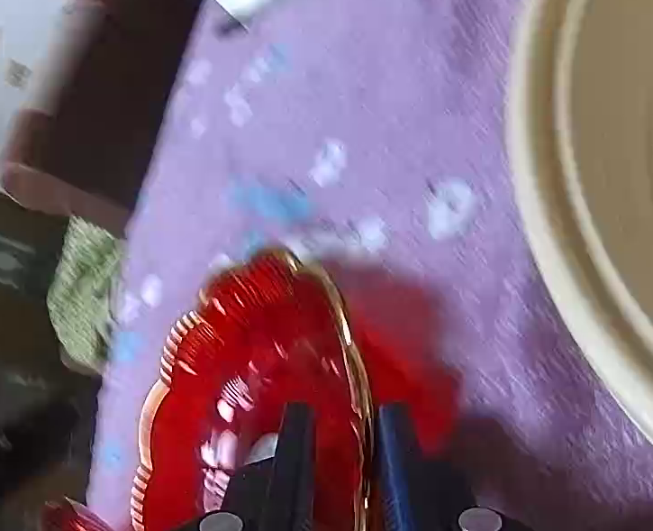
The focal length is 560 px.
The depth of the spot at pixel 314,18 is 289 mm.
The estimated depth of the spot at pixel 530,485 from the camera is 108 mm.
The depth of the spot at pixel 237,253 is 266 mm.
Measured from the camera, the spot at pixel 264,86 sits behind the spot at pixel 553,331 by 194 mm.
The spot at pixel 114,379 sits 355 mm from the camera.
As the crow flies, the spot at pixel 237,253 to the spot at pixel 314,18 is 139 mm.
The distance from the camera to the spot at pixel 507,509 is 110 mm.
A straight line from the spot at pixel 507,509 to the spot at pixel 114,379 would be 308 mm long.
